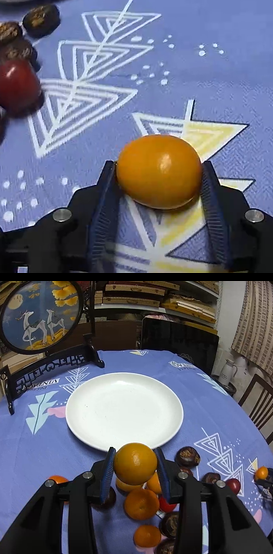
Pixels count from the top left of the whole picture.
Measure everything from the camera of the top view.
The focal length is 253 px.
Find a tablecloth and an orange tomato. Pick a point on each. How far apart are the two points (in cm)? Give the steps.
Tablecloth: pixel (240, 30), depth ≈ 20.4 cm
Orange tomato: pixel (159, 170), depth ≈ 10.3 cm
Offset across the image ≈ 11.5 cm
Depth offset = 20.4 − 10.3 = 10.1 cm
Total distance = √(offset across the image² + depth offset²) = √(11.5² + 10.1²) = 15.3 cm
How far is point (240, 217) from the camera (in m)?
0.078
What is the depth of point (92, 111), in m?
0.162
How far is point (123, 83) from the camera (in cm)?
17.6
